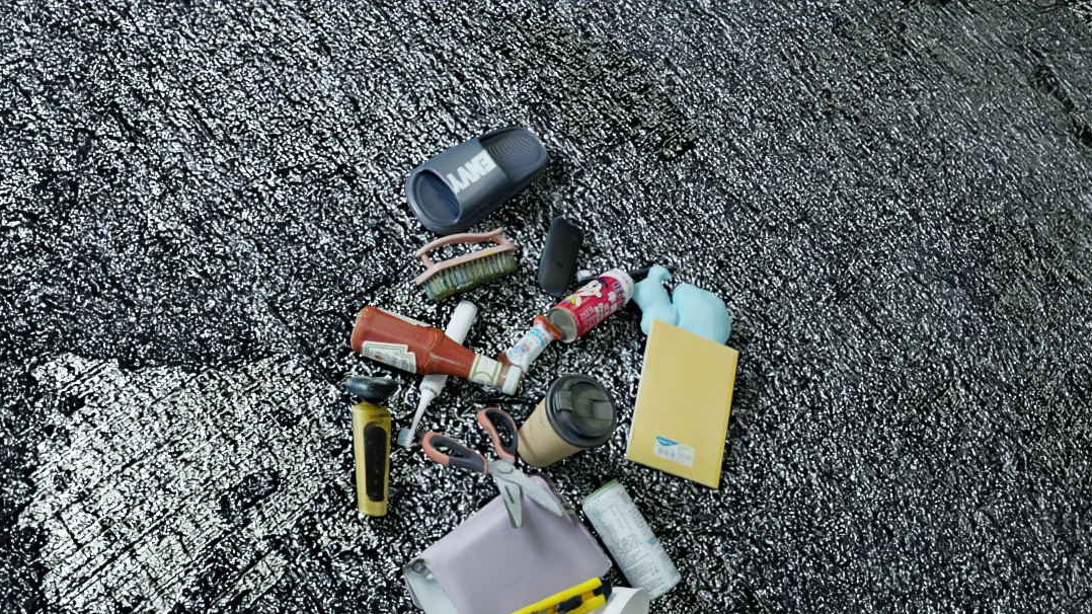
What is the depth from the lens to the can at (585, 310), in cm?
127.8
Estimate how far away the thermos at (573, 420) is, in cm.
112.1
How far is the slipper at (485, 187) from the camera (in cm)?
128.7
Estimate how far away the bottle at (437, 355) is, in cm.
111.5
